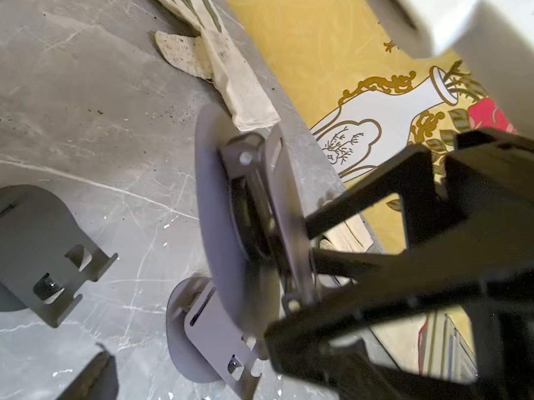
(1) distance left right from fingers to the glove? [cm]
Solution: left by 1.8 cm
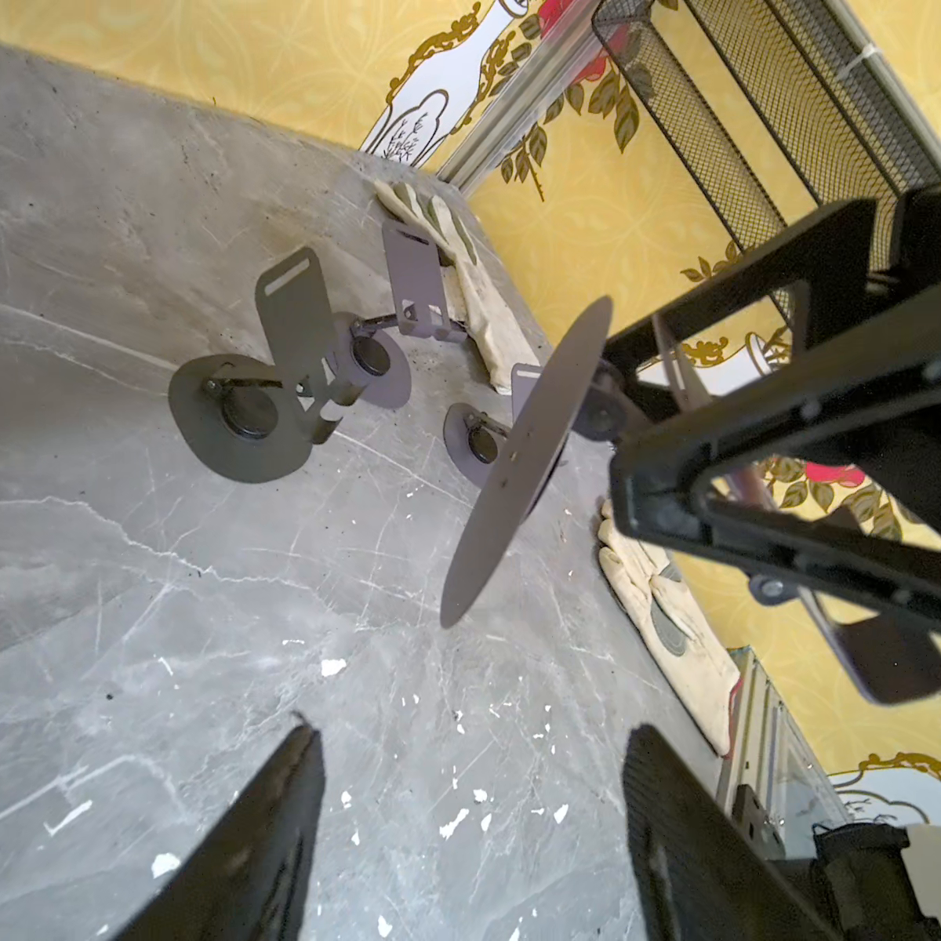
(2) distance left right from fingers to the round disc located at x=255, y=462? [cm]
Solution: left by 12.3 cm
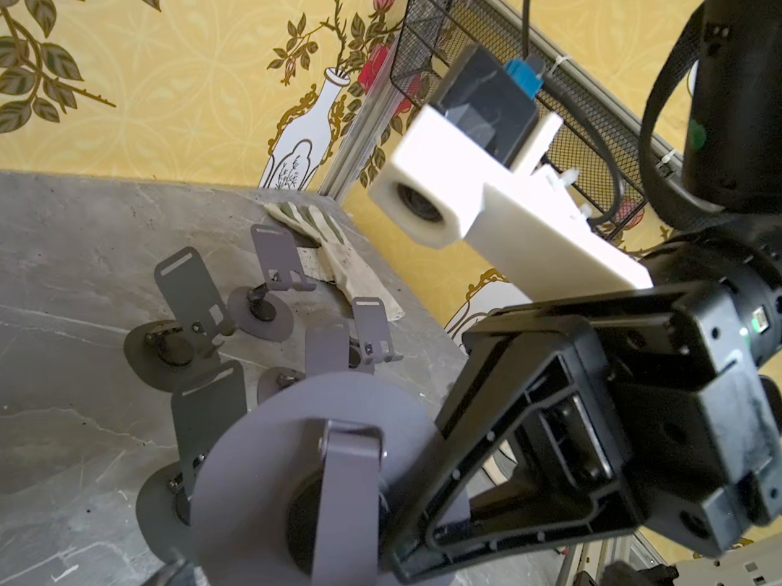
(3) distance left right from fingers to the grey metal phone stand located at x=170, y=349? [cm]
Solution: left by 21.4 cm
